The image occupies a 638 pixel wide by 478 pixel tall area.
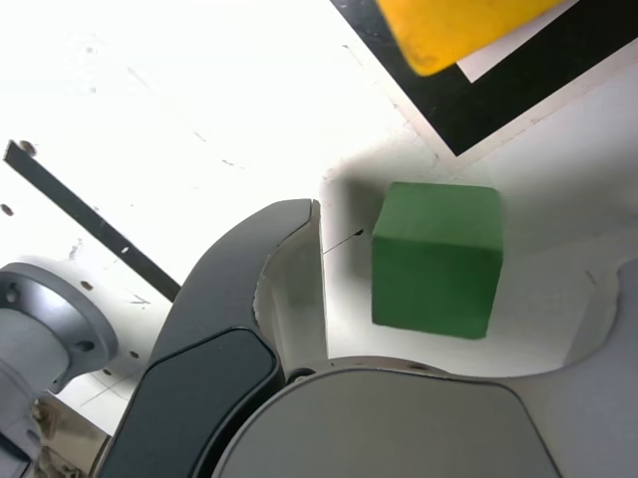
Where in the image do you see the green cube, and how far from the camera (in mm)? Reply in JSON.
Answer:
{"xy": [436, 258], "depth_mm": 119}

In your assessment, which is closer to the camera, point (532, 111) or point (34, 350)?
point (532, 111)

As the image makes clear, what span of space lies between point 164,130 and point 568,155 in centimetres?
15.9

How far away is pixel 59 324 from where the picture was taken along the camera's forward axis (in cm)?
27.0

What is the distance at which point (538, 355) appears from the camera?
0.179 m

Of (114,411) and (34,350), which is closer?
(34,350)

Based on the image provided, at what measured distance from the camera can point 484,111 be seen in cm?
12.9

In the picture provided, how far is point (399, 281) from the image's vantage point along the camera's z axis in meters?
0.127

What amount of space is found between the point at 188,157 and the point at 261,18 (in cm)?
7.1

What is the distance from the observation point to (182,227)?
0.204m

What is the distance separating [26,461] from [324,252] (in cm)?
23.5

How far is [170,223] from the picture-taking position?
0.675ft

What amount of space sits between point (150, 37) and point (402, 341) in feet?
0.587

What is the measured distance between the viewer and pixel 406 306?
0.131 metres

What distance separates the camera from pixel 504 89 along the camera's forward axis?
123 mm

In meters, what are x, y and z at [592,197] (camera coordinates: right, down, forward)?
(0.096, -0.015, 0.133)

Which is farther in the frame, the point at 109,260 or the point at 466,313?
the point at 109,260

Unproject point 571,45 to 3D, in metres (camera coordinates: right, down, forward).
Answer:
(0.074, -0.056, 0.112)
